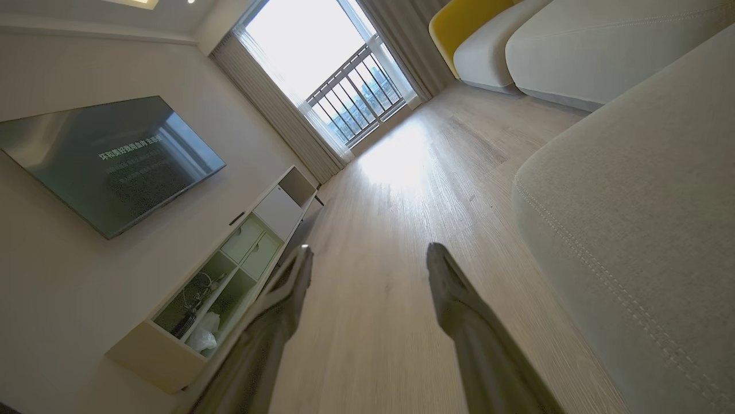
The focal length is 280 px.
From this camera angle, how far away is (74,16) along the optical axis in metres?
1.977

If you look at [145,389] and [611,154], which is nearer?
[611,154]

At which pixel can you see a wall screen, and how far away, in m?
[103,160], 1.534 m

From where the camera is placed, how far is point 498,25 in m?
1.674

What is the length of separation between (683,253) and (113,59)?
3076mm

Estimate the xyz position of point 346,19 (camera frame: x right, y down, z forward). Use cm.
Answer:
(-22.5, -210.8, 319.6)

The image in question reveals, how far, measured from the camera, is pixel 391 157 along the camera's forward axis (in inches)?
97.48

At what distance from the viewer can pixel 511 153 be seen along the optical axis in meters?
1.199

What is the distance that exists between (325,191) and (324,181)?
46.2cm

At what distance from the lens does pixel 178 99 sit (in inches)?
95.71

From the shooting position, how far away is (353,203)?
2.217 meters

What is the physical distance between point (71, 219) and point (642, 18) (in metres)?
2.178

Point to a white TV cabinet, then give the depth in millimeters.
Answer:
(230, 276), 1533 millimeters

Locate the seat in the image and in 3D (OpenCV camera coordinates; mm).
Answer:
(643, 230), at (240, 20, 241)

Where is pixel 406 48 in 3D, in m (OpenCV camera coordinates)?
(0.446, -1.772, 3.187)

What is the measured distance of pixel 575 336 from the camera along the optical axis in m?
0.539

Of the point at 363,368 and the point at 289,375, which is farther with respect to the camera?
the point at 289,375

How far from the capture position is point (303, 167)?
360.6 centimetres

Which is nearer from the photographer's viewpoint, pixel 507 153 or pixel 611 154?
pixel 611 154

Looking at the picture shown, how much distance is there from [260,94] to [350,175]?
1.491 meters
